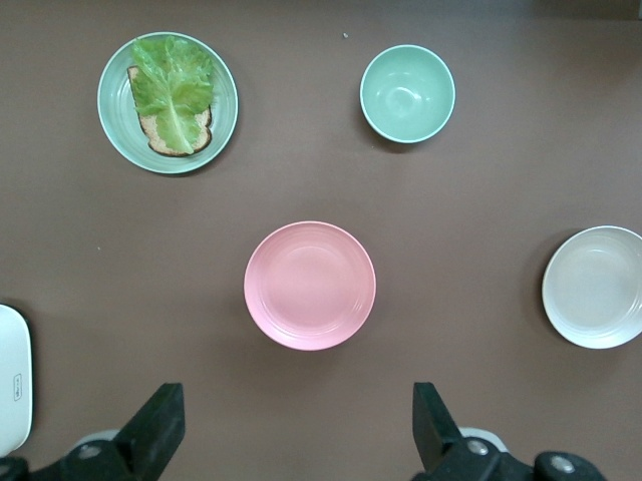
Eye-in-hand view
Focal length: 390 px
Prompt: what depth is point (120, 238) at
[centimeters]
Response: about 59.1 centimeters

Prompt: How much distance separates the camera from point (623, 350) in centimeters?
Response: about 63.6 centimeters

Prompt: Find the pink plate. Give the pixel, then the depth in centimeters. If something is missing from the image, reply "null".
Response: (310, 287), 60.8 centimeters

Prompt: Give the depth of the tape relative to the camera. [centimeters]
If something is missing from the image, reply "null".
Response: null

